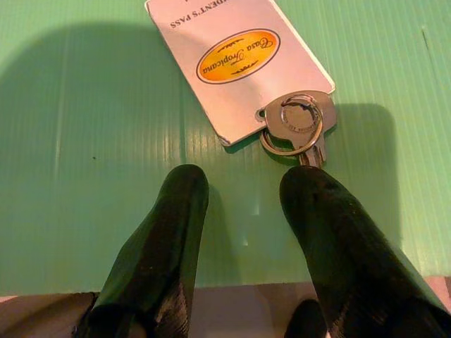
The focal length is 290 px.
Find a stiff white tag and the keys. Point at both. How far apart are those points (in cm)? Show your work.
Stiff white tag: at (232, 56), depth ≈ 12.3 cm
Keys: at (299, 127), depth ≈ 10.5 cm
Difference in the image plane ≈ 4.1 cm
Depth difference = 12.3 - 10.5 = 1.8 cm
Distance = sqrt(difference in the image plane^2 + depth difference^2) = sqrt(4.1^2 + 1.8^2) = 4.5 cm
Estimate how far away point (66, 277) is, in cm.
11.2
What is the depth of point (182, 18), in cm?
13.3
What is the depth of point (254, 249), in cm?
10.3
